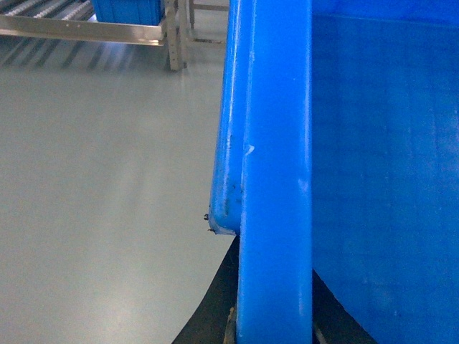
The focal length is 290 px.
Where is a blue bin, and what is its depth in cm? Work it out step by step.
Position in the image: (142, 12)
Edge pixels: (95, 12), (163, 12)
Size in the image = 163 − 95 = 68 px
Actual size ≈ 32.7 cm
Distance from the camera = focal length × actual size ÷ size in the image = 290 × 32.7 ÷ 68 = 139.5 cm
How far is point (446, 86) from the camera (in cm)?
25.8
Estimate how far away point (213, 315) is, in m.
0.065
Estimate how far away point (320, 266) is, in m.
0.213
